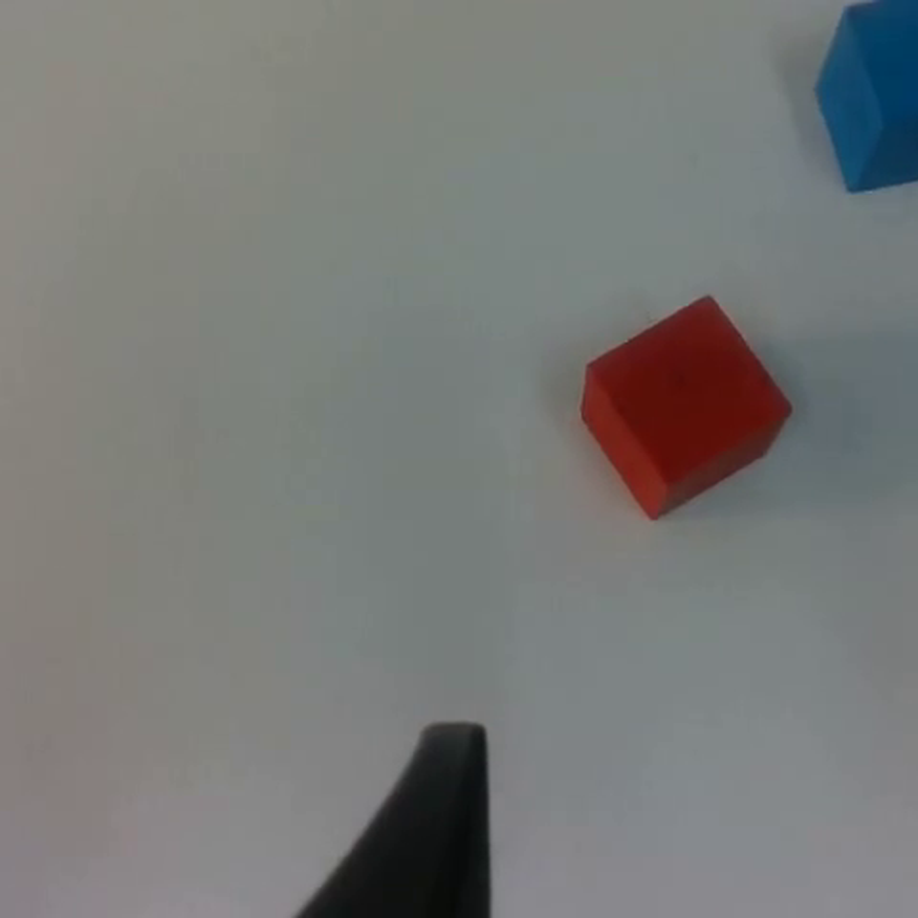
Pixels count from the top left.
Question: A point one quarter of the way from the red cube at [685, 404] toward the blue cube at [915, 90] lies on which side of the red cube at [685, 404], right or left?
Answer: right

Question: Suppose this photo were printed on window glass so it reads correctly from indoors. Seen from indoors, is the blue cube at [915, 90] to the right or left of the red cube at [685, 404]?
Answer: right

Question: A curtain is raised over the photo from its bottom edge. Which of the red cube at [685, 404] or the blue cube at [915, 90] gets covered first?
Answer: the red cube

